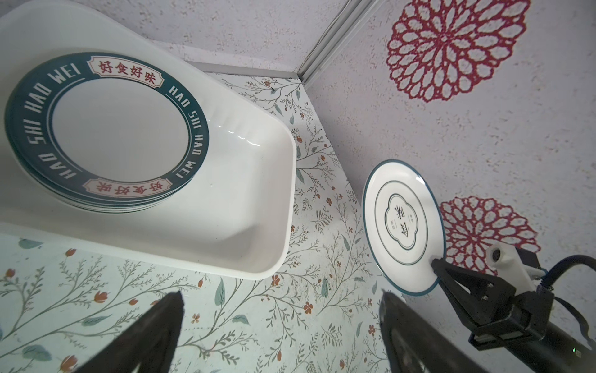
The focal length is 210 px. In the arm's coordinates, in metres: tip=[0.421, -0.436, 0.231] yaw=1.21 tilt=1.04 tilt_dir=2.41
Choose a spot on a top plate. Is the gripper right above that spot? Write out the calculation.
Top plate: pixel (404, 231)
Going straight down, the gripper lands at: (190, 299)
Offset right in the image ≈ 0.247 m
Offset up in the image ≈ 0.080 m
Image right, in the arm's axes = (cos(yaw), sin(yaw)) = (cos(1.21), sin(1.21)) = (0.353, 0.936)
Image up, in the arm's axes = (-sin(yaw), cos(yaw)) = (-0.936, 0.353)
Move = offset right * image right + offset up * image up = 0.247 * (0.353, 0.936) + 0.080 * (-0.936, 0.353) = (0.012, 0.259) m
Target = tip + move = (0.421, -0.436) + (0.012, 0.259) = (0.433, -0.177) m
Length of the move = sqrt(0.012^2 + 0.259^2) = 0.259 m
Lined up (within 0.02 m)? 0.259 >= 0.02, so no
